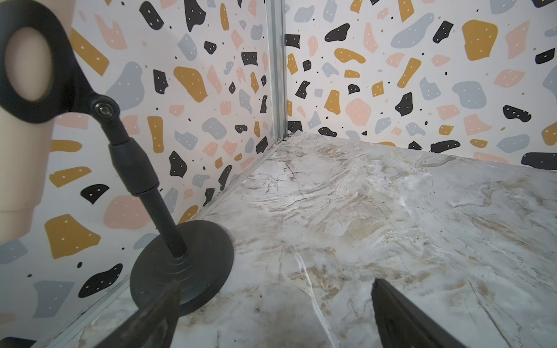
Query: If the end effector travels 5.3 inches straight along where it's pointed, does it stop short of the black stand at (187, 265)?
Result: Nope.
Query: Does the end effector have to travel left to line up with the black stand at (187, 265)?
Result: Yep.
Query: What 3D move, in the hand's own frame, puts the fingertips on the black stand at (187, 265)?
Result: Left 3.9 inches, down 3.6 inches, forward 3.7 inches.
